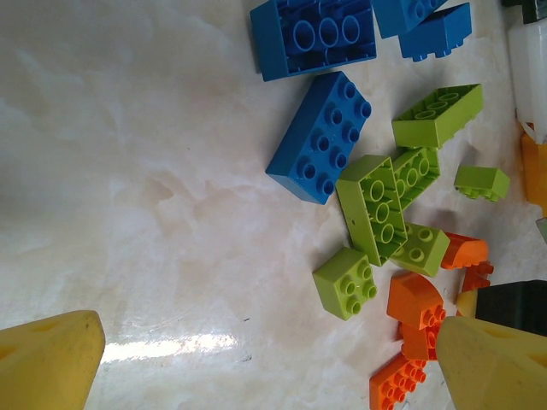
How long is the blue brick @ (308,162) please? A rough figure will do.
Answer:
About 6cm.
How far from the camera would you say the square lime green brick @ (344,282) is? A rough figure will do.
Answer:
It's roughly 20cm from the lens.
Can you measure the square lime green brick @ (344,282) to the blue brick @ (308,162)? A rough figure will do.
Answer:
They're about 8cm apart.
Can you estimate how wide the blue brick @ (308,162) actually is? A rough figure will do.
Answer:
Maybe 4cm.
